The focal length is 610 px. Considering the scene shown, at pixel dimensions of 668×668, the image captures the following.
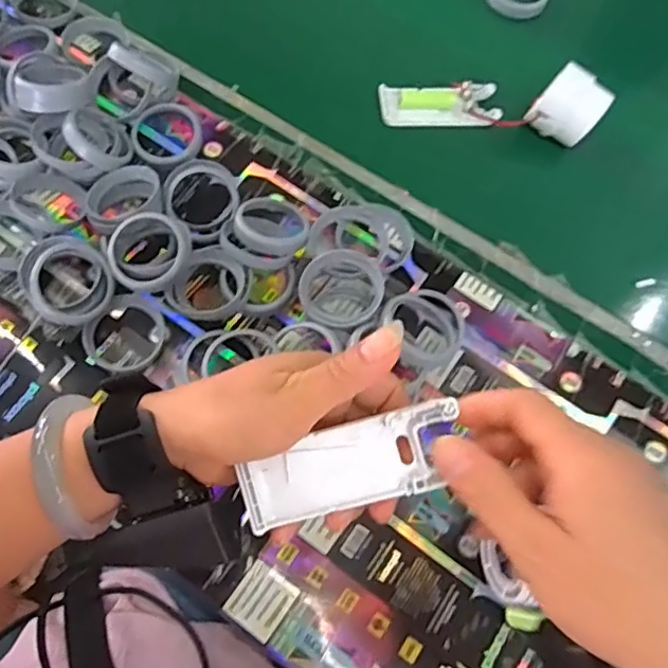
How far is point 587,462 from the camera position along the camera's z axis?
26.0 cm

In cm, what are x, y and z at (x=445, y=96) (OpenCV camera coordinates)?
(9.6, -21.5, 59.3)

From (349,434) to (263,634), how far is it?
0.576 ft

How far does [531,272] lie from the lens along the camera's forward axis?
0.527 m

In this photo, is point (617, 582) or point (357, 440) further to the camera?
point (357, 440)

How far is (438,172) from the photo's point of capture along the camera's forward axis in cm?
184.9

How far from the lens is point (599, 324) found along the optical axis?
1.742ft

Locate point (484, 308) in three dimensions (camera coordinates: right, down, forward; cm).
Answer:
(11.2, -1.8, 50.1)

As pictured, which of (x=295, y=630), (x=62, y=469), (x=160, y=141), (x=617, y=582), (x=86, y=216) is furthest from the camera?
(x=160, y=141)

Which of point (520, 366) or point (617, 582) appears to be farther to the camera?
point (520, 366)

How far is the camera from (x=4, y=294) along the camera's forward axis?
0.443m

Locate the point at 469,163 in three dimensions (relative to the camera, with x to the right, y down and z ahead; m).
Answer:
(0.363, -0.474, 1.829)

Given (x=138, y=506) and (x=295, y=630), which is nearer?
(x=138, y=506)

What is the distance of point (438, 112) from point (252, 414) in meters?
0.430

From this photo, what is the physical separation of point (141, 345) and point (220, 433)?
21.4cm

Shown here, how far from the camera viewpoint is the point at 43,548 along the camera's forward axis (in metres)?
0.297

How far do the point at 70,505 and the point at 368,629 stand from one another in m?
0.214

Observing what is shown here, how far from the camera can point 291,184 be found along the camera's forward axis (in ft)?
1.687

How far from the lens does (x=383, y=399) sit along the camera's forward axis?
31.1 cm

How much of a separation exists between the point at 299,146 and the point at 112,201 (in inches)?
6.57

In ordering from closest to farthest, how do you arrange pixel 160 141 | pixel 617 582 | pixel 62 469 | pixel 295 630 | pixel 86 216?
pixel 617 582, pixel 62 469, pixel 295 630, pixel 86 216, pixel 160 141

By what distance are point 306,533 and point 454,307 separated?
0.206m

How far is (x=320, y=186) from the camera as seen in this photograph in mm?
519
